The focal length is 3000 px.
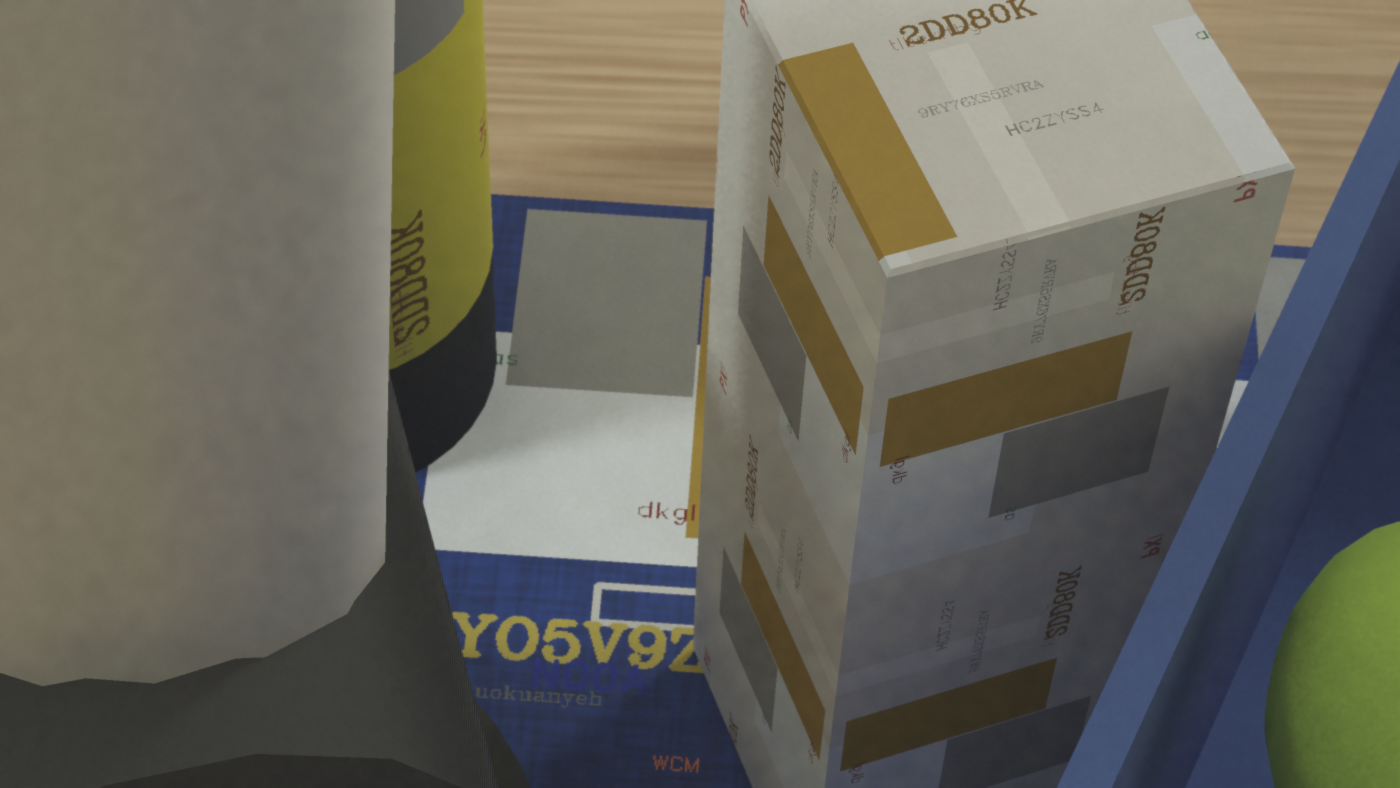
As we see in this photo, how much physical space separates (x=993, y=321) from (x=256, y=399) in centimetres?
12.0

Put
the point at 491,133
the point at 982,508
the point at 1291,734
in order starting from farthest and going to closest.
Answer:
the point at 491,133
the point at 982,508
the point at 1291,734

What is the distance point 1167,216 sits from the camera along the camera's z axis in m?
0.449

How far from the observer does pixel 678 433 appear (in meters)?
0.668

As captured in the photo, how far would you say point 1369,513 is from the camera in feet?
2.165

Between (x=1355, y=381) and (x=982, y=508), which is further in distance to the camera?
(x=1355, y=381)

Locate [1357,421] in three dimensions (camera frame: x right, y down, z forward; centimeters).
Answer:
(14.8, 0.6, 67.5)

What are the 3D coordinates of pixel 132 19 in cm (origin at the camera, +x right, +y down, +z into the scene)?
(-6.3, -4.2, 33.3)

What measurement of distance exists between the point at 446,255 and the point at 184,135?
0.863 feet

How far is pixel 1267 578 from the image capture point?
1.998 feet

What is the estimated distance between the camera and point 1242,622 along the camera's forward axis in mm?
583

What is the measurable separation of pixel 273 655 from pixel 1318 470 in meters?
0.276

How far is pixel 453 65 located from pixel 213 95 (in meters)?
0.230

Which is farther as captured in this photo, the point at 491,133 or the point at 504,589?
the point at 491,133

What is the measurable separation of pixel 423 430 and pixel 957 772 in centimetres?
15.0

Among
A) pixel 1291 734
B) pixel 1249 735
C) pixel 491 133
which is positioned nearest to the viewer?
pixel 1291 734

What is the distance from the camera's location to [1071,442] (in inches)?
19.28

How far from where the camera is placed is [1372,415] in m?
0.676

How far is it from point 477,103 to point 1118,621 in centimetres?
16.5

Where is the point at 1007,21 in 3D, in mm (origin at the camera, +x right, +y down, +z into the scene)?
(48, -58, 467)

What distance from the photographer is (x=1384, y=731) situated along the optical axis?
0.436 metres

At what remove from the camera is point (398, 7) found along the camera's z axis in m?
0.547

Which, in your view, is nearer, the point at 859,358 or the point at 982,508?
the point at 859,358
